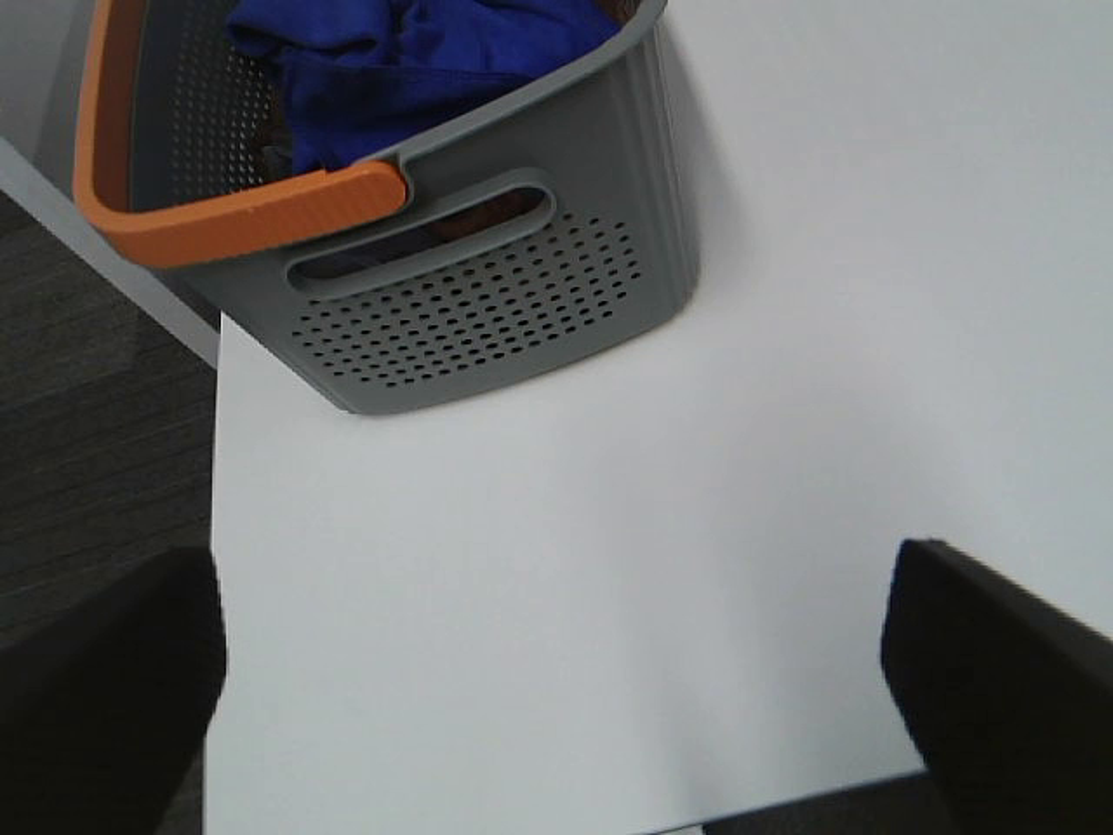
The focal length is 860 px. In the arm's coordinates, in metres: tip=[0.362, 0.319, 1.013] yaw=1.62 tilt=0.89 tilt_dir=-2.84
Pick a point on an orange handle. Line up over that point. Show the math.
Orange handle: at (228, 218)
Spot straight below the gripper: (734, 767)
Offset right in the picture ≈ -0.158 m
Offset up in the picture ≈ 0.181 m
Picture right, in the arm's axes = (cos(yaw), sin(yaw)) = (cos(1.62), sin(1.62)) = (-0.049, 0.999)
Picture up, in the arm's axes = (-sin(yaw), cos(yaw)) = (-0.999, -0.049)
Move = offset right · picture right + offset up · picture up = -0.158 · (-0.049, 0.999) + 0.181 · (-0.999, -0.049) = (-0.173, -0.167) m
Goal = tip + move = (0.362, 0.319) + (-0.173, -0.167) = (0.189, 0.152) m
Distance to move = √((-0.173)² + (-0.167)²) = 0.240 m
Already lined up (within 0.02 m)? 0.240 ≥ 0.02, so no
